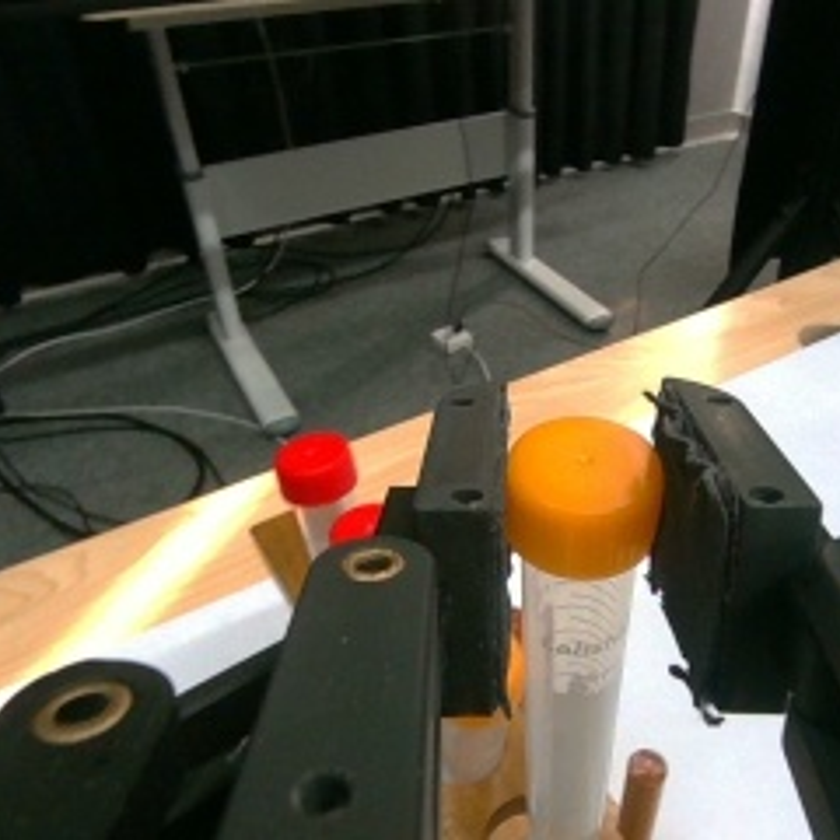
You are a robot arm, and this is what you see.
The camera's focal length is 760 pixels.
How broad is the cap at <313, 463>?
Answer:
0.020 m.
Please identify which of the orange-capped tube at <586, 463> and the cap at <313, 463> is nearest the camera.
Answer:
The orange-capped tube.
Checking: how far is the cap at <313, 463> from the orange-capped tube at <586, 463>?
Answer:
0.127 m.
